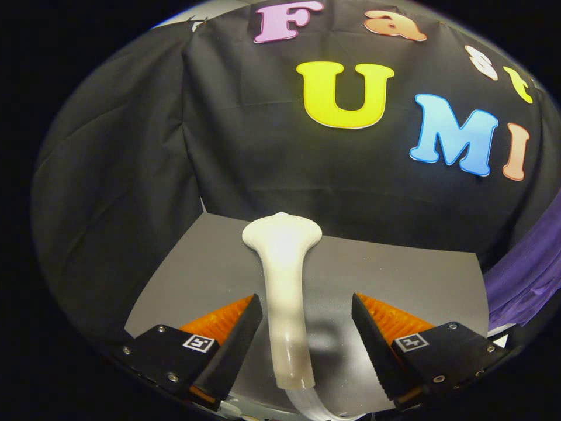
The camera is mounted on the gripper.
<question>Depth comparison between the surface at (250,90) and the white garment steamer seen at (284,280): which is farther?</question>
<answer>the surface at (250,90)</answer>
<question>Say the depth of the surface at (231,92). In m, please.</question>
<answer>0.523 m</answer>
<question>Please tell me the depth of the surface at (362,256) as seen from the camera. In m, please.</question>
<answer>0.258 m</answer>
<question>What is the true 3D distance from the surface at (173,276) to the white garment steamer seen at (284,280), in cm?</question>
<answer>19.2 cm</answer>
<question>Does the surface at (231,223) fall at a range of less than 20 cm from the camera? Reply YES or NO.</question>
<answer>NO</answer>
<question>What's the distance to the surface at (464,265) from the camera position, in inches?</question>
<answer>7.7 in</answer>
